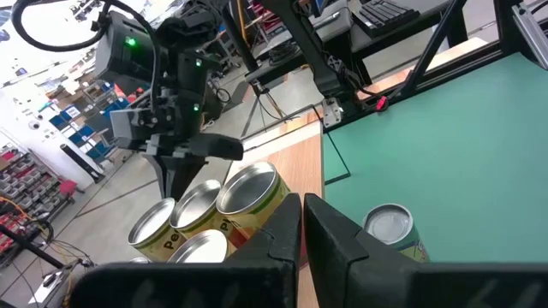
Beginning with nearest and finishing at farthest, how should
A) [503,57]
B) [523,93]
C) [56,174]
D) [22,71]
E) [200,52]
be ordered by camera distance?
1. [200,52]
2. [523,93]
3. [503,57]
4. [22,71]
5. [56,174]

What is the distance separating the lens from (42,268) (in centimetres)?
312.8

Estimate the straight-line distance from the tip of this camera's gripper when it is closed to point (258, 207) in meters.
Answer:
0.132

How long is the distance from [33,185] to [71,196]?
58.2 cm

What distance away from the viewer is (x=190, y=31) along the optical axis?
348 mm

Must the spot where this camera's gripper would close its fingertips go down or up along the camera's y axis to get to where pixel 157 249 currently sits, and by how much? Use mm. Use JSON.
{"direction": "down", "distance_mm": 81}

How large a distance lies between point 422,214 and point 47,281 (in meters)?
3.626

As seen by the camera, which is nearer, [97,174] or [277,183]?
[277,183]

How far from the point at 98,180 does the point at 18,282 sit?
250.6cm

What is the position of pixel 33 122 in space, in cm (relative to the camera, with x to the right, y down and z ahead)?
(-424.0, -59.1, 479.2)

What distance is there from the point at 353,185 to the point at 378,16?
0.769 meters

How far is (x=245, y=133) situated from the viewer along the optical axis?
337.6cm

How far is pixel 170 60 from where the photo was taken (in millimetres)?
342

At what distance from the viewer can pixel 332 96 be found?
0.710 metres

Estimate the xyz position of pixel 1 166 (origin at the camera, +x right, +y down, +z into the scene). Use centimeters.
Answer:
(-449.0, 16.1, 448.4)

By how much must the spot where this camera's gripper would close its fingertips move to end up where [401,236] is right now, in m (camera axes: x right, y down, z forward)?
(0.137, 0.075, 0.216)

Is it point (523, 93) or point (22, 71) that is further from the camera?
point (22, 71)

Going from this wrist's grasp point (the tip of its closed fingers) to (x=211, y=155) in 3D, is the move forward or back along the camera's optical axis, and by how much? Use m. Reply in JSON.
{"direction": "forward", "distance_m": 0.199}

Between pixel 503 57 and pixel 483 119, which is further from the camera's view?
pixel 503 57

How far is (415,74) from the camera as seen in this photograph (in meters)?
0.649

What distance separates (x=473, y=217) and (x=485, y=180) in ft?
0.233

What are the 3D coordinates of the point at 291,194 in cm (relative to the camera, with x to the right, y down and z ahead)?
(0.6, 1.4, 10.3)

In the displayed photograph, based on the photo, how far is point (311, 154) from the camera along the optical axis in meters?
0.439

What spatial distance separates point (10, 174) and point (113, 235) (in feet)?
9.815

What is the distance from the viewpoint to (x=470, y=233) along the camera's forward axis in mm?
367

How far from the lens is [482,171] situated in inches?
16.76

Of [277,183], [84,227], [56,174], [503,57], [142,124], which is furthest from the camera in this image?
[56,174]
